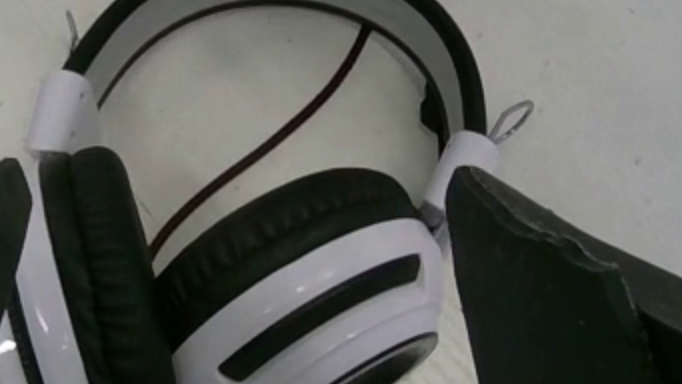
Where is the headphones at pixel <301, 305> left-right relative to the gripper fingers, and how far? Estimate: 0.6 inches to the right.
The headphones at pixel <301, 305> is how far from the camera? The depth is 7.9 inches.
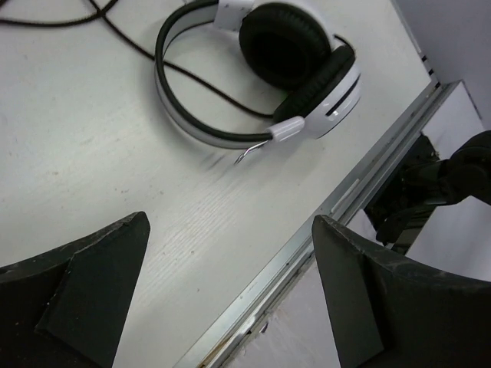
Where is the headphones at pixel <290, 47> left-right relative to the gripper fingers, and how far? Estimate: 2.2 inches to the right.
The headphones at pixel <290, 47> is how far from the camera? The depth is 12.1 inches.
